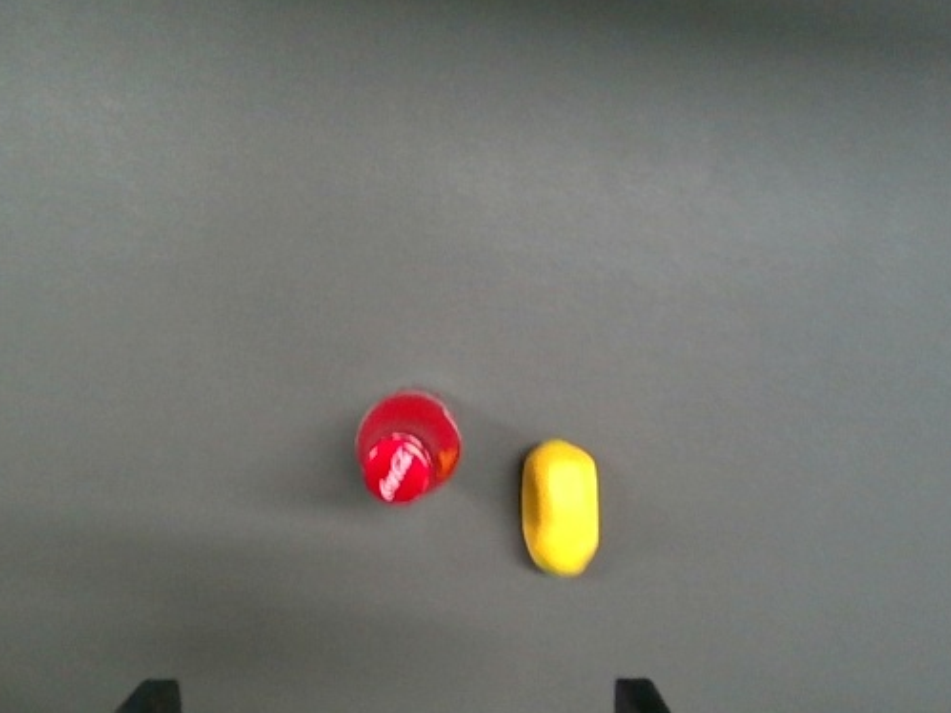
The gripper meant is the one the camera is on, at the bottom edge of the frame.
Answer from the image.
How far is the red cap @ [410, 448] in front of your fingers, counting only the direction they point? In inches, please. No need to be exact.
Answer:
Roughly 6 in ahead of the tips.
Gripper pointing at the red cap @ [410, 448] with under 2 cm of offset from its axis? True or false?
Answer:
False.
